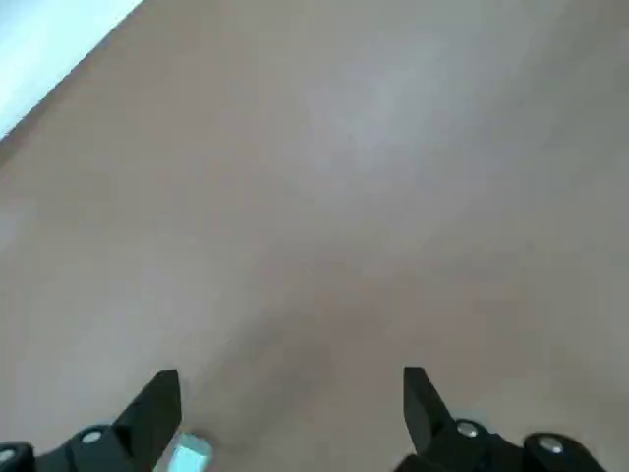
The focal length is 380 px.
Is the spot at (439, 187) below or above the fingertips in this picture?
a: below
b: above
b: above

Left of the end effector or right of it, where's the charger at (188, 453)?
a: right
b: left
b: left

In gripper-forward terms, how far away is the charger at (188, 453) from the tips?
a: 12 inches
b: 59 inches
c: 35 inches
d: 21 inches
a: 12 inches

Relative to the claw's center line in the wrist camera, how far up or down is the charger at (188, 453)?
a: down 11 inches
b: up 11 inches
a: down 11 inches

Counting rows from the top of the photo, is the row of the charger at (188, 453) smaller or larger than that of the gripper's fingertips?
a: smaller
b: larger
b: larger

